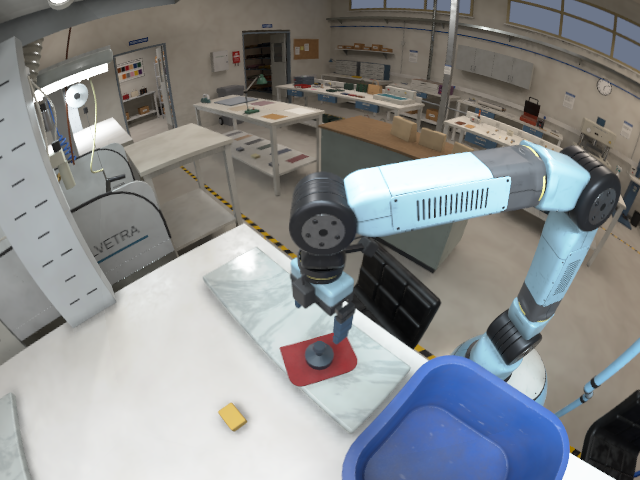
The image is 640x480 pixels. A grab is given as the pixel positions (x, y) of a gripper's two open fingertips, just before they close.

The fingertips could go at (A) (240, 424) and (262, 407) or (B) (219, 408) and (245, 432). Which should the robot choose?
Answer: B

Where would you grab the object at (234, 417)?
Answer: [[222, 425], [244, 410]]

